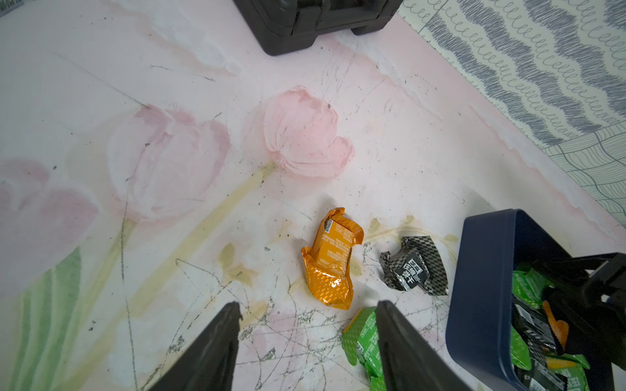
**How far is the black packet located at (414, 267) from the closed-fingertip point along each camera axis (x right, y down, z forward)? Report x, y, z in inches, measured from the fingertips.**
(4.4, 1.1, 5.4)

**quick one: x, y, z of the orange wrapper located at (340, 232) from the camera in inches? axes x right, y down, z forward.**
(1.2, 1.5, 8.4)

